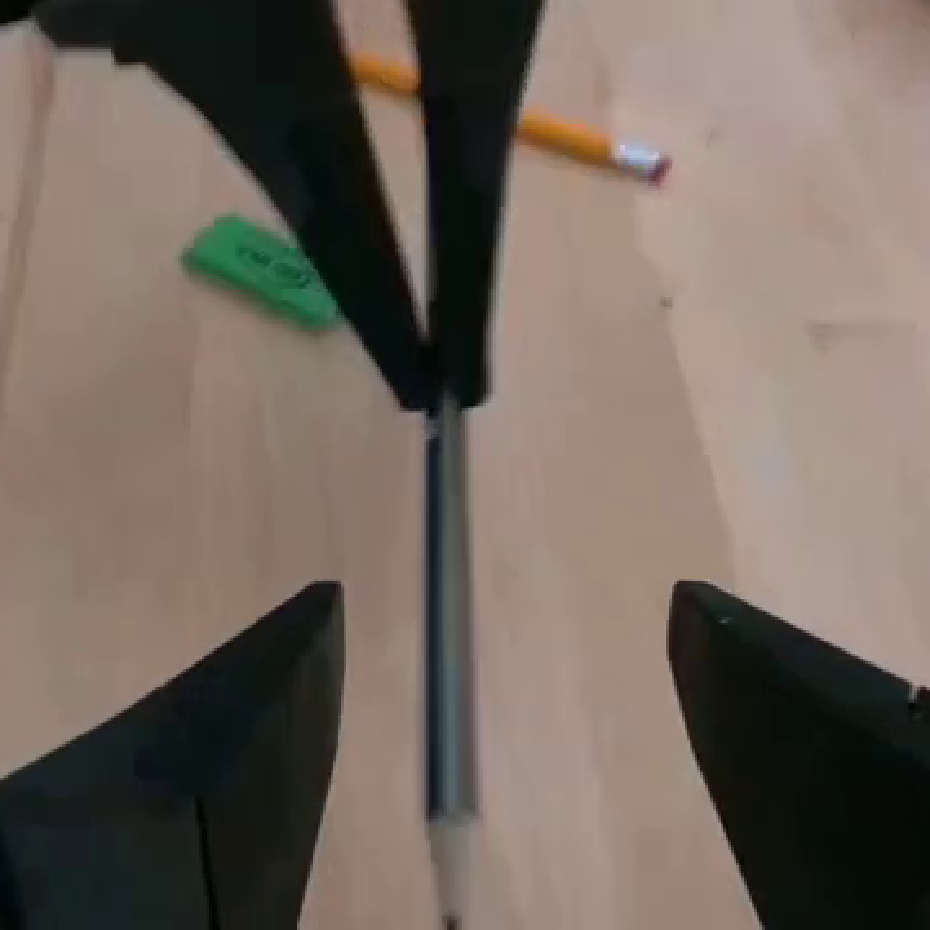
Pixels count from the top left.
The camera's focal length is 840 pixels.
[request] Could you tell me the side and height adjustment to line the gripper up with the green eraser seen at (262, 267)? Answer in a sentence.
[reply] The move is 5.9 cm left and 2.5 cm up.
[request] find the forward offset of the green eraser seen at (262, 267) from the fingertips along the gripper's axis
Tell me briefly.
[reply] 15.1 cm along the approach axis.
